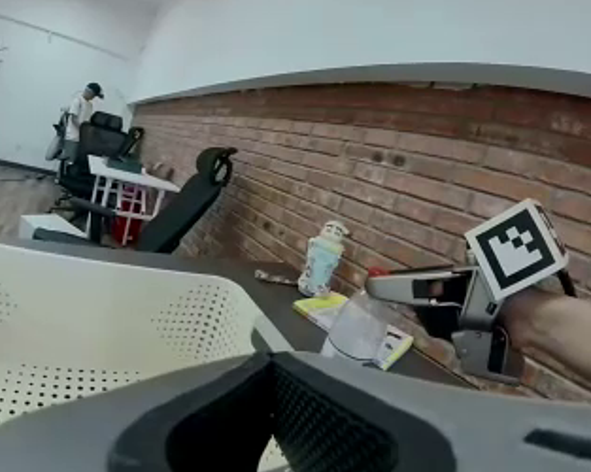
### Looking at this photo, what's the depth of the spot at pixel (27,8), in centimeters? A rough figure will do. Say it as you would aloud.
two hundred thirty-two centimetres

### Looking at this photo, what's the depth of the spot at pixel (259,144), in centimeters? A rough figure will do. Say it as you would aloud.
one hundred twenty-eight centimetres

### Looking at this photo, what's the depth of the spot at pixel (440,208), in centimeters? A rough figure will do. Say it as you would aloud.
seventy centimetres

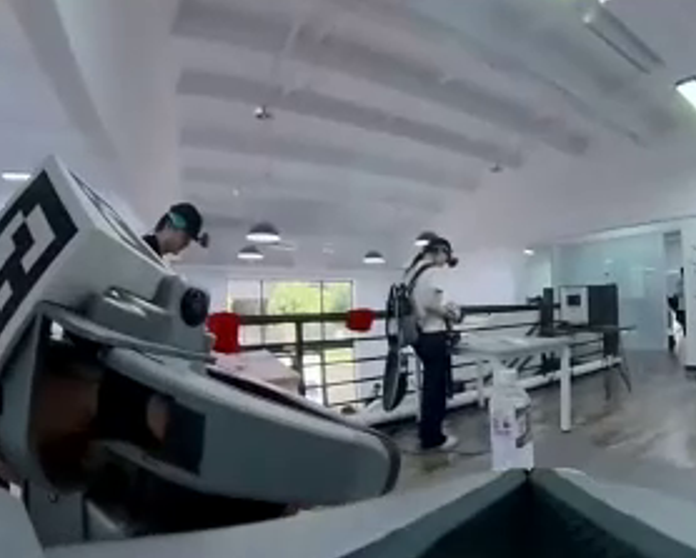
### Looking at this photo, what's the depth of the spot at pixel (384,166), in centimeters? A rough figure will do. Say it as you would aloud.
six hundred twenty-one centimetres

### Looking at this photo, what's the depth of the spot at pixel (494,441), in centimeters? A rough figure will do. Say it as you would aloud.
sixty centimetres

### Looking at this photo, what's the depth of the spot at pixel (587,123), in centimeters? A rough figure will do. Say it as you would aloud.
four hundred thirty-six centimetres

